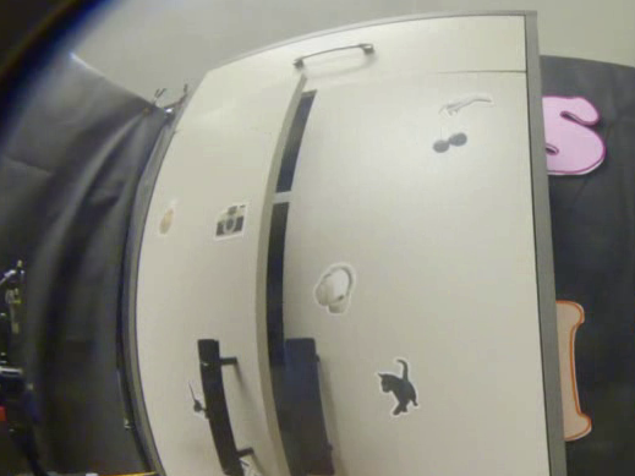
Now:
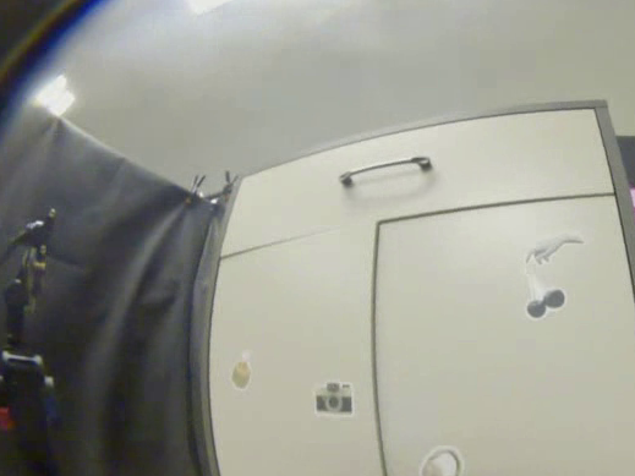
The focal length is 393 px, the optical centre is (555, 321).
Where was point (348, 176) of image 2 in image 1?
[300, 59]
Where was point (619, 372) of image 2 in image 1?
[507, 206]
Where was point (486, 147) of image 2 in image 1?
[422, 37]
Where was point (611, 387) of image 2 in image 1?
[498, 217]
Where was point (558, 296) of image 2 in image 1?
[461, 138]
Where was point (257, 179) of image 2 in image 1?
[219, 70]
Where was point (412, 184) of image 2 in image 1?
[355, 63]
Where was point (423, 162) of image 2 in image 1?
[367, 47]
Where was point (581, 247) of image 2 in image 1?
[490, 111]
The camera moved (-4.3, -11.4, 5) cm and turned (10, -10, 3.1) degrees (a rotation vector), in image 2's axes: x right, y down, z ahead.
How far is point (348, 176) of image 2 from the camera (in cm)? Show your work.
Match in image 1: (300, 59)
Lens distortion: too large to triangulate
Depth ≈ 39.7 cm
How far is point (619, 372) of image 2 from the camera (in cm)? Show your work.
Match in image 1: (507, 206)
Lens distortion: too large to triangulate
Depth ≈ 34.5 cm
